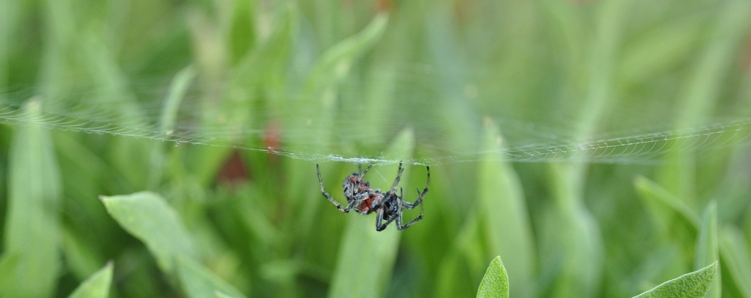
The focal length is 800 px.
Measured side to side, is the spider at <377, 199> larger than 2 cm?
No.

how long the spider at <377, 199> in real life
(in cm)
1.4

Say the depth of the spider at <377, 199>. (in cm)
10.6

